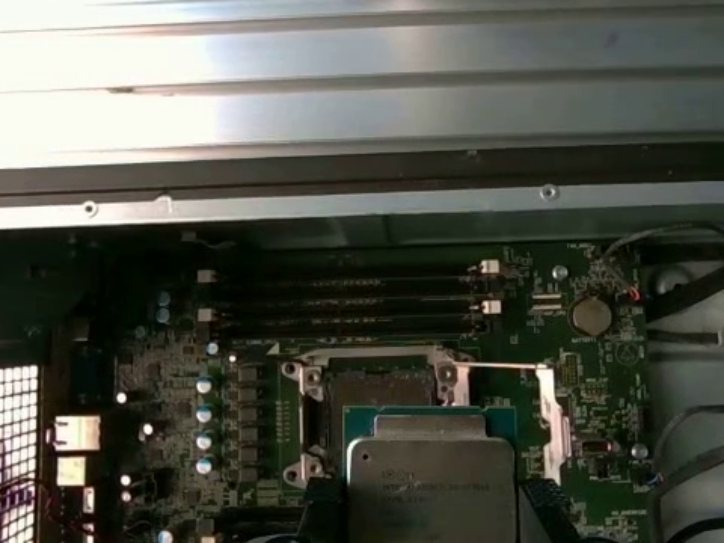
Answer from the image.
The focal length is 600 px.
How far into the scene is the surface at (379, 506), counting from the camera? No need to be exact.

Approximately 15 cm.

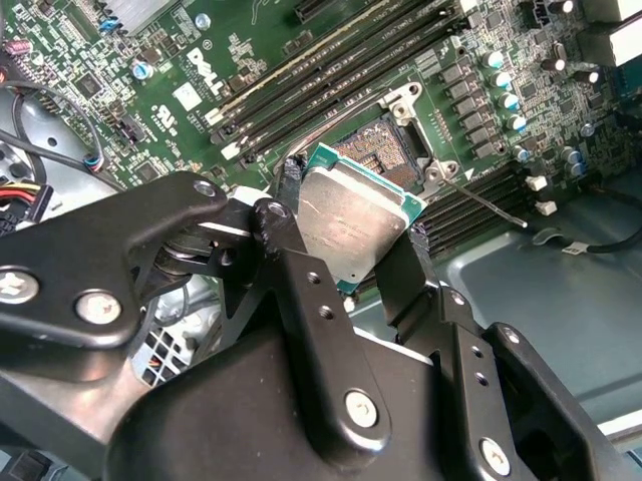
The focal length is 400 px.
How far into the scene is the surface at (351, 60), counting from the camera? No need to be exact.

Approximately 22 cm.

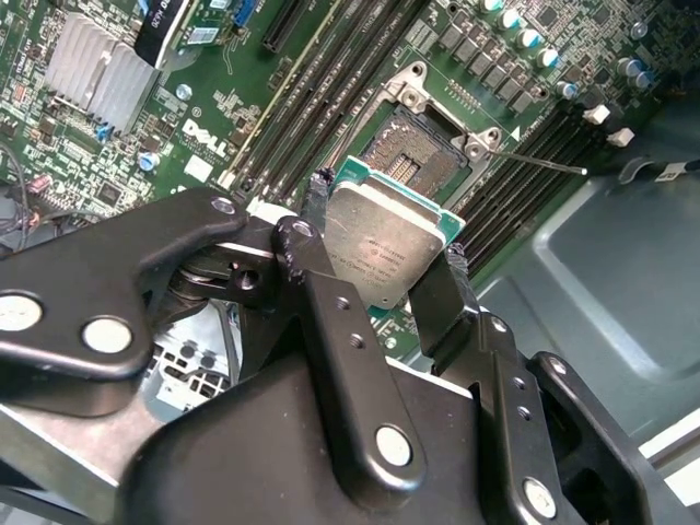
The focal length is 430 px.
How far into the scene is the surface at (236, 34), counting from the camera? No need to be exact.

Approximately 22 cm.

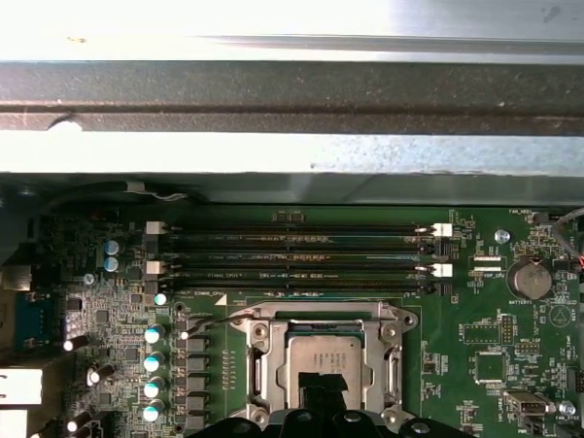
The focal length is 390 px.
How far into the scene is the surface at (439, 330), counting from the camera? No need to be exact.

Approximately 21 cm.

